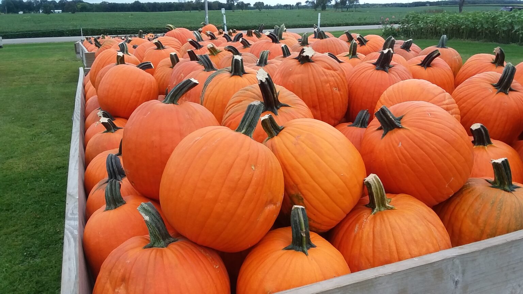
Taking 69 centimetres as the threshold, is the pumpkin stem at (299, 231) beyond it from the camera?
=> yes
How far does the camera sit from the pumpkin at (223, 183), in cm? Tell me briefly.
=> 107.0 centimetres from the camera.
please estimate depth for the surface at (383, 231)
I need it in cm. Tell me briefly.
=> 117.4 centimetres.
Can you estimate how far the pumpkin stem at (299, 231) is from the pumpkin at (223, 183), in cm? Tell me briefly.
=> Close to 21.7 centimetres.
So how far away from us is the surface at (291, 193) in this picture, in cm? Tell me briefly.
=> Looks like 121.3 centimetres.
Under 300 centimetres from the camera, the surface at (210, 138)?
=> yes
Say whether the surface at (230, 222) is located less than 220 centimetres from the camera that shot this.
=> yes
